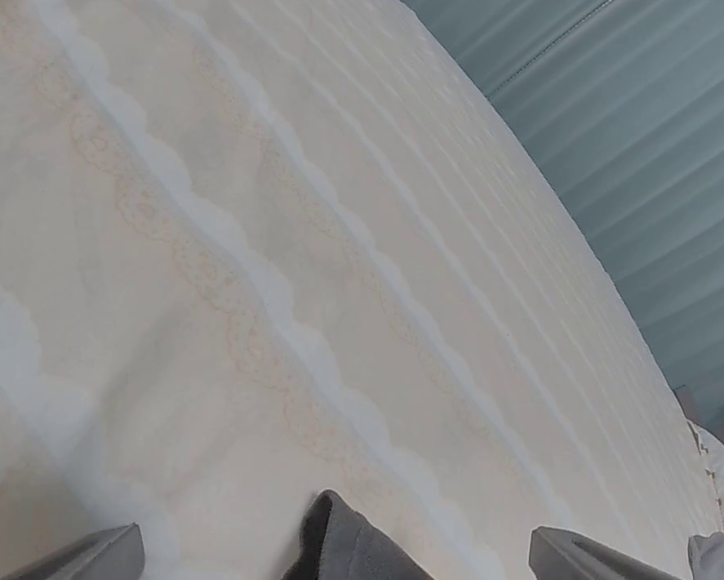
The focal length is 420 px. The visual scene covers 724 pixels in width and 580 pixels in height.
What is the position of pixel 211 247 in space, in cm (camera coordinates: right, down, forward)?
(-5.0, -1.5, 13.6)

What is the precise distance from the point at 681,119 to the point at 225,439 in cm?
163.3

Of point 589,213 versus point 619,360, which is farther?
point 589,213

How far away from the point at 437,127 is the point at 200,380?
42.3cm

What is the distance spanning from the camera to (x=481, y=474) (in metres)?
0.183

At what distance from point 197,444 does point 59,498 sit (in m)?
0.037

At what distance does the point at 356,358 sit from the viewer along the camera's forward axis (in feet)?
0.527

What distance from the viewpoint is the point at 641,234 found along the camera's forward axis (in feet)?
4.403

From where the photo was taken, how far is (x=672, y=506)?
1.611 feet

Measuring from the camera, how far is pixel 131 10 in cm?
17.3

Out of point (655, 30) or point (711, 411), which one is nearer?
point (655, 30)

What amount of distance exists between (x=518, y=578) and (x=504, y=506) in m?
0.035

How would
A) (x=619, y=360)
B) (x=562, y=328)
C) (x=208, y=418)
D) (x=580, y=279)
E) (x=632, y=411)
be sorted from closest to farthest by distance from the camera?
(x=208, y=418)
(x=562, y=328)
(x=632, y=411)
(x=619, y=360)
(x=580, y=279)

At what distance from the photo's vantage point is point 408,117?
0.393 metres

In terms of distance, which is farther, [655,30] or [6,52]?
[655,30]

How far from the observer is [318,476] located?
0.120m

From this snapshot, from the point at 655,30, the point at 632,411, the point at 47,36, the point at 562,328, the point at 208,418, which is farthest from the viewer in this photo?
the point at 655,30

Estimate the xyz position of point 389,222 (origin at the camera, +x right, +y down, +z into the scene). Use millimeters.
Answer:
(16, -38, 241)

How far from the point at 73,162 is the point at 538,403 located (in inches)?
11.32

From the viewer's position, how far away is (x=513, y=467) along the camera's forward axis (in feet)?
0.678

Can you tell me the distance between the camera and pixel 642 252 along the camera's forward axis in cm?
136.0

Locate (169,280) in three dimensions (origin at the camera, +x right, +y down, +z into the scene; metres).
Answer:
(-0.057, -0.003, 0.118)

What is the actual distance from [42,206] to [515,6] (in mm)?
1577
